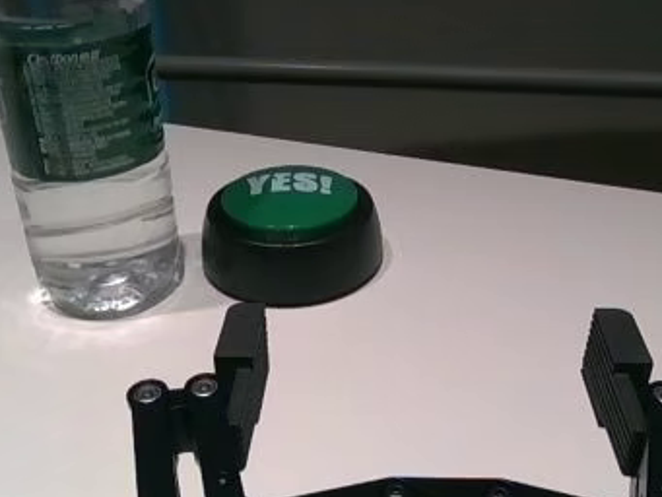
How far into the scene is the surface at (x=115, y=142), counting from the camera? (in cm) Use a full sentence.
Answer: Measured from the camera, the surface at (x=115, y=142) is 30.1 cm away.
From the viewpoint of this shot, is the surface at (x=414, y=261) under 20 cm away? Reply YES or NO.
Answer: NO
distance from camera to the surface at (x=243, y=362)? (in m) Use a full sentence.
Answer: Relative to the camera, the surface at (x=243, y=362) sits at a depth of 0.153 m.
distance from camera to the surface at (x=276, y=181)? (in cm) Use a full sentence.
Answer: Along the camera's viewing axis, the surface at (x=276, y=181) is 35.6 cm out.
